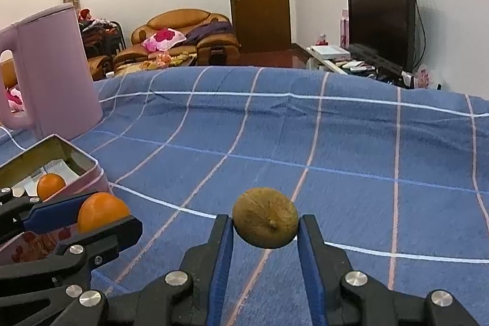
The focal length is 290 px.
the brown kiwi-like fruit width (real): 27 millimetres.
